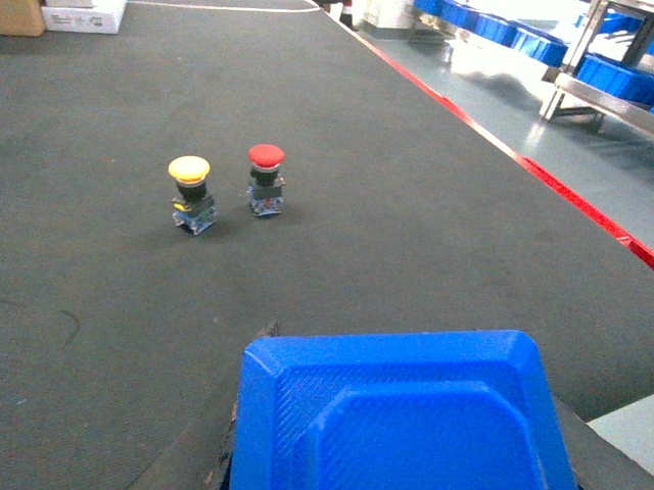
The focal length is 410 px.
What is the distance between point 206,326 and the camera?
373mm

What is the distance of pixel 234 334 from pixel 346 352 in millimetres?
322

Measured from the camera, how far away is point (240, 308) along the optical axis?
393 mm

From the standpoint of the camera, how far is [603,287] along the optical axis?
1.581 ft

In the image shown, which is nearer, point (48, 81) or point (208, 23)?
point (48, 81)

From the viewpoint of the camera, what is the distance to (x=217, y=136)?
646mm

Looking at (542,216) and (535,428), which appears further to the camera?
(542,216)

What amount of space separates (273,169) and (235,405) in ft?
1.350

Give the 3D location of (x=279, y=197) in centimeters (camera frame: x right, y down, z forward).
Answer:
(-6.7, -6.8, 49.2)

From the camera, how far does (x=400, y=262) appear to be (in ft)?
1.536

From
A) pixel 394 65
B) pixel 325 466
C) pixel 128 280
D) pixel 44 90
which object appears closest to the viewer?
pixel 325 466

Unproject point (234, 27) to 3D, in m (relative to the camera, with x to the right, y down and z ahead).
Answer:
(-0.276, -0.624, 1.124)

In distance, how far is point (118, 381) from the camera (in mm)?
324

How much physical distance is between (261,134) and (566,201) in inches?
19.17

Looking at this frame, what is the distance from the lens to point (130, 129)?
2.070ft

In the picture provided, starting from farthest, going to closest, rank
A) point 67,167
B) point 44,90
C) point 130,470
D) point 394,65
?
point 394,65 → point 44,90 → point 67,167 → point 130,470

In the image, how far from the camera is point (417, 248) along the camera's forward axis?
0.492 metres

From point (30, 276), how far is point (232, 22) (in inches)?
39.83

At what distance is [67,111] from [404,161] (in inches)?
21.16

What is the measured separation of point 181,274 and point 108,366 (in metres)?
0.113

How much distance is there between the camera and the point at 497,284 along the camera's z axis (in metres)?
0.462

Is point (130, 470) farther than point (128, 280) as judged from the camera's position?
No

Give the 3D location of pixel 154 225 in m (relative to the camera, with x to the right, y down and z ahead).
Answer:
(-0.204, -0.034, 0.465)
